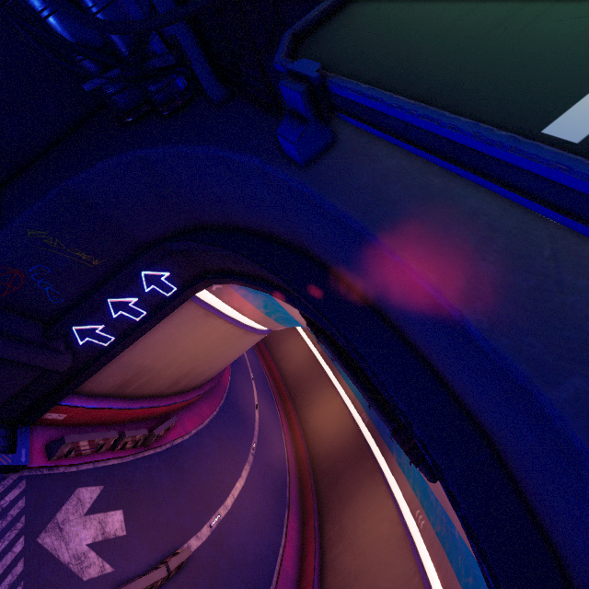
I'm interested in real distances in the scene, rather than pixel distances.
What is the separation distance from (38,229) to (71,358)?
4.48 m

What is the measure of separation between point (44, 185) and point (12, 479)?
9737mm

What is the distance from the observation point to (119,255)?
346 inches

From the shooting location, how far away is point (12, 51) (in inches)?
285

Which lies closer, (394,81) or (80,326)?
(394,81)

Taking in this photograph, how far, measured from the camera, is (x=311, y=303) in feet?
19.5

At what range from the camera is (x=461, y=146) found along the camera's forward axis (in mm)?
2299

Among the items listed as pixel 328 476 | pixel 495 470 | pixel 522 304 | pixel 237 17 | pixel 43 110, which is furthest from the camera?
pixel 328 476

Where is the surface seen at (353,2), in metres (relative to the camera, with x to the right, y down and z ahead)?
(0.84, -4.13, 4.16)

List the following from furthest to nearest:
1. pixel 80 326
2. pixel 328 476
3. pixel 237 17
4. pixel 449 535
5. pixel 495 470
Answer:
pixel 328 476 > pixel 449 535 > pixel 80 326 > pixel 495 470 > pixel 237 17

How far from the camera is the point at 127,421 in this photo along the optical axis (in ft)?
50.4

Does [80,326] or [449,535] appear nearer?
[80,326]

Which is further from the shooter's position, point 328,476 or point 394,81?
point 328,476

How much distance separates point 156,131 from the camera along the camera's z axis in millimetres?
6312

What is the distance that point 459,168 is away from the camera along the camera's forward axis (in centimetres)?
241

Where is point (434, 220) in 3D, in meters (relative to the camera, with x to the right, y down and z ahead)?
(1.35, -0.71, 2.82)

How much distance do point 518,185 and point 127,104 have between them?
8.03 m

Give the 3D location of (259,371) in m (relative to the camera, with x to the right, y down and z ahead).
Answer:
(-5.25, 11.39, 43.66)

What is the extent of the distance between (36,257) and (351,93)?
8.78 metres

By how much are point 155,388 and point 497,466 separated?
52.1ft

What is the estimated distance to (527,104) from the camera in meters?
2.23

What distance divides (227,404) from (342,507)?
12.6m

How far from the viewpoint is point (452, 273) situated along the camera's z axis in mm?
2521
